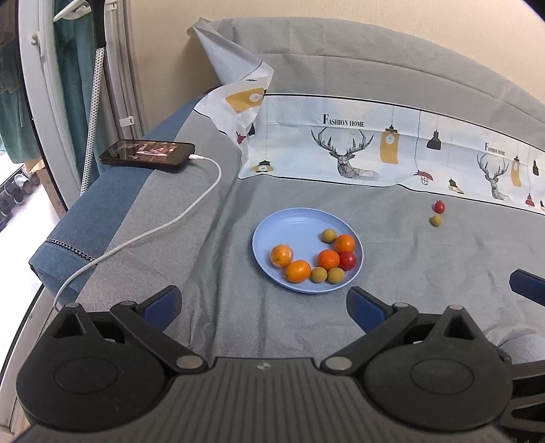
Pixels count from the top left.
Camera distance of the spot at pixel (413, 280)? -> 403mm.
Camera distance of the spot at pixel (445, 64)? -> 516mm.
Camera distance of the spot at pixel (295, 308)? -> 362mm.
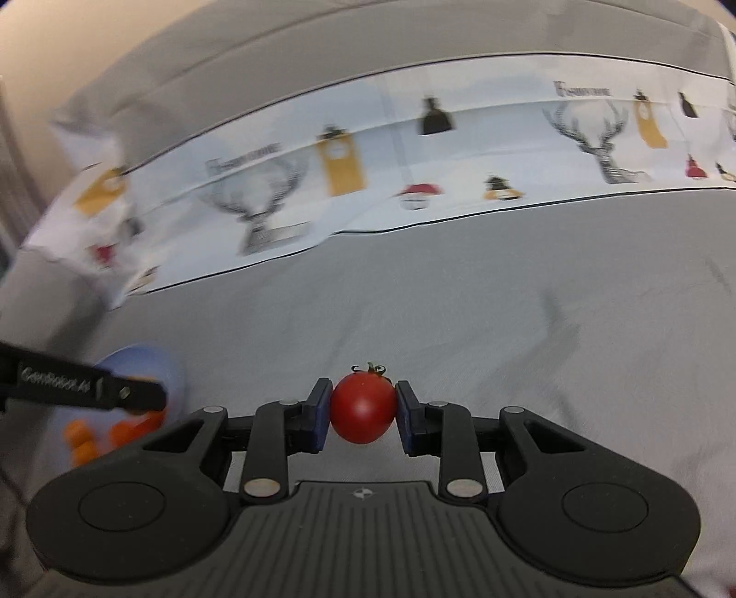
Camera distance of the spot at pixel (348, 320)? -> 343mm.
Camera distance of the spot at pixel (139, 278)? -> 538mm.
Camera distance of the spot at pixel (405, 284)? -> 364mm.
